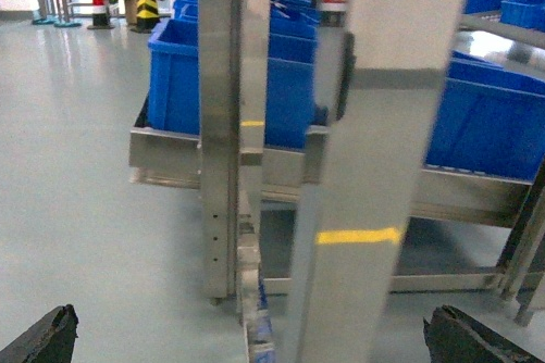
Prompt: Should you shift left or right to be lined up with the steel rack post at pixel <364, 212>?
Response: Right, no doubt.

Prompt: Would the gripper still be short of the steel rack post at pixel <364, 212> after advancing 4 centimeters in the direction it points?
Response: Yes.

